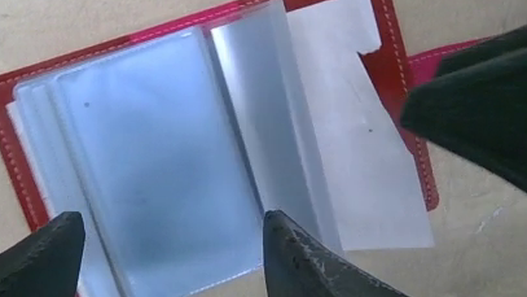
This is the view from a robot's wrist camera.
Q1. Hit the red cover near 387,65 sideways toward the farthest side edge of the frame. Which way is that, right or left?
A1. Left

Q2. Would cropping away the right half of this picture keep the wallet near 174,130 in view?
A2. Yes

